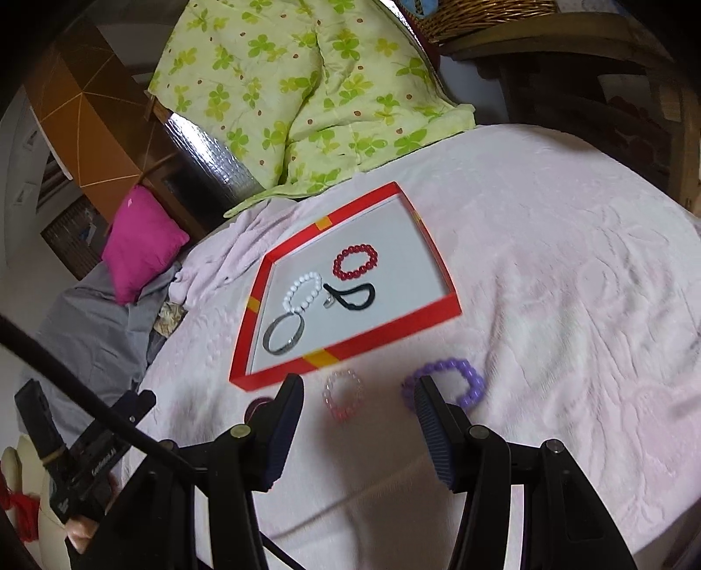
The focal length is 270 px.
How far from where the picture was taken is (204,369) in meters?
0.396

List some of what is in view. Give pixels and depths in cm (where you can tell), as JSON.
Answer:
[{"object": "purple bracelet", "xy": [456, 377]}, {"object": "pink blanket", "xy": [548, 272], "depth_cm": 20.4}, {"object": "red tray", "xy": [351, 347], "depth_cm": 24.3}, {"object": "pink bead bracelet", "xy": [344, 395]}]

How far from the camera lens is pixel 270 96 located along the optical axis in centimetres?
63.9

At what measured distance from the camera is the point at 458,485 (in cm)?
6.3

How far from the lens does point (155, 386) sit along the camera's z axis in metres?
0.494

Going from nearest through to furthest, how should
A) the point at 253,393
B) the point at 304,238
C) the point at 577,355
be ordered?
the point at 577,355 < the point at 253,393 < the point at 304,238

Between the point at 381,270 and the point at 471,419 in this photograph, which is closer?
the point at 471,419

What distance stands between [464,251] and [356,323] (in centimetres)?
14.1

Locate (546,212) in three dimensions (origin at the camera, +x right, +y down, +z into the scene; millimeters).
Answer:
(226, -114, 245)

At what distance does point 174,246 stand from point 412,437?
0.916 metres

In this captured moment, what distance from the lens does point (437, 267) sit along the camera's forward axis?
10.70 inches

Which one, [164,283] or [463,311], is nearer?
[463,311]

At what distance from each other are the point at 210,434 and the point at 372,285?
28.6 centimetres

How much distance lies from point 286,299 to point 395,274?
0.160 m

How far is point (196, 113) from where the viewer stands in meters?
0.676

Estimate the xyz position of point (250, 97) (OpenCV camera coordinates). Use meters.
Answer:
(-0.357, -0.719, 0.651)

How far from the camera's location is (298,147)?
767 millimetres

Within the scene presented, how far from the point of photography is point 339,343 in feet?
0.782
